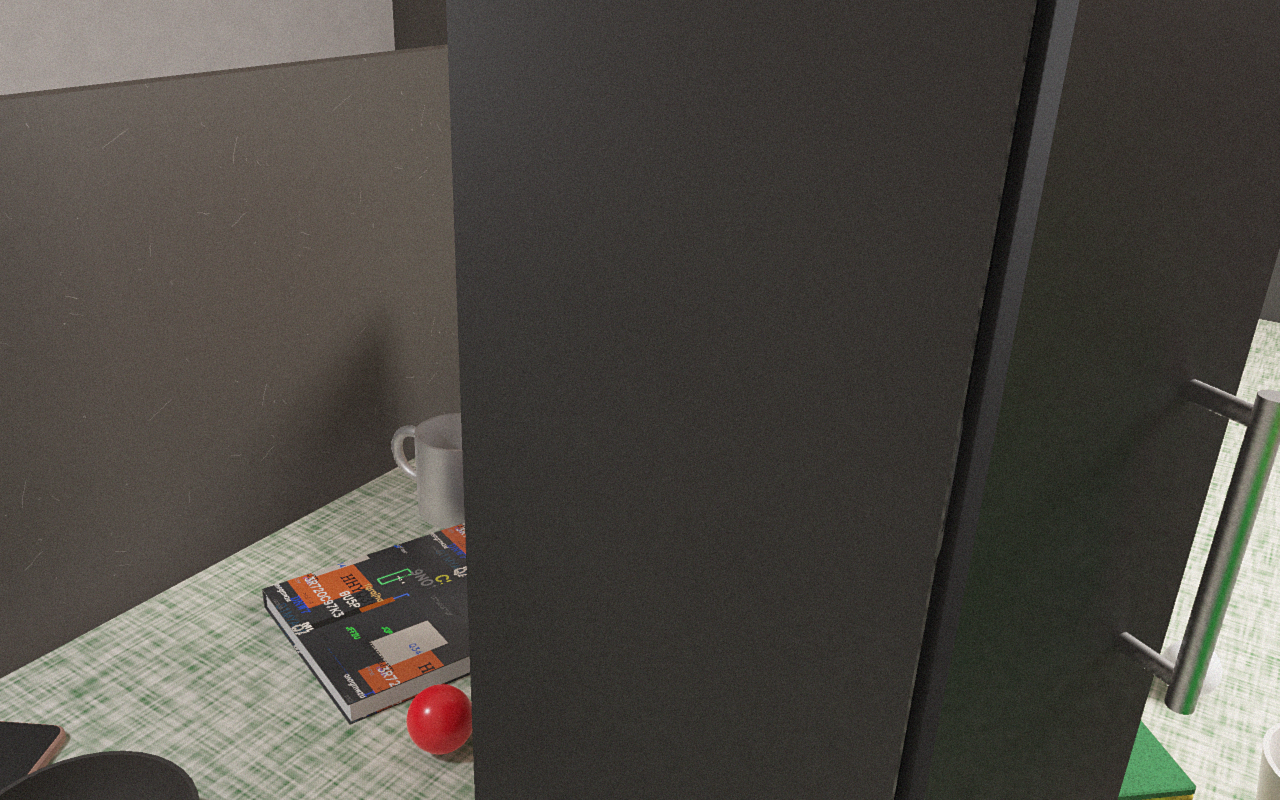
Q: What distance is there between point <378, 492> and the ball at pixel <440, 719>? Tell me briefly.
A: It comes to 36.0 cm.
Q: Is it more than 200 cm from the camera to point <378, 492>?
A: no
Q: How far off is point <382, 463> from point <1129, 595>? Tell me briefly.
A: Around 84.0 cm, point to point.
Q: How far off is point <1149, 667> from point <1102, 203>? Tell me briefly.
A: That's roughly 19.7 cm.
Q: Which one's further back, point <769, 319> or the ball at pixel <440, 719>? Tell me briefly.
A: The ball at pixel <440, 719> is farther.
